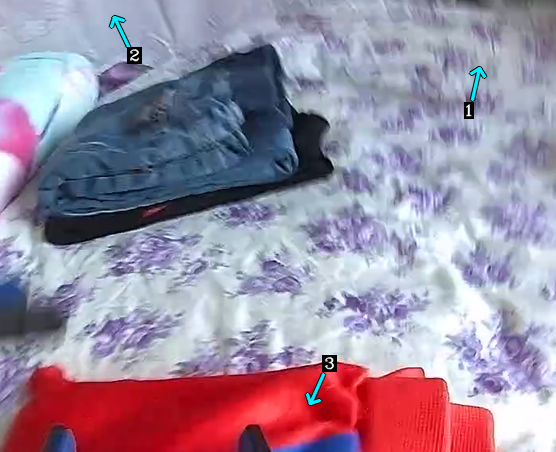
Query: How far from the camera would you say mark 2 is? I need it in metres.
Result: 0.697 meters.
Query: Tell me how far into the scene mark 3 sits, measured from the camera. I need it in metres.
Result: 0.178 meters.
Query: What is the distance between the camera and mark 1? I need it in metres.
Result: 0.582 meters.
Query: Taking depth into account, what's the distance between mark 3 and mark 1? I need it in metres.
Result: 0.552 meters.
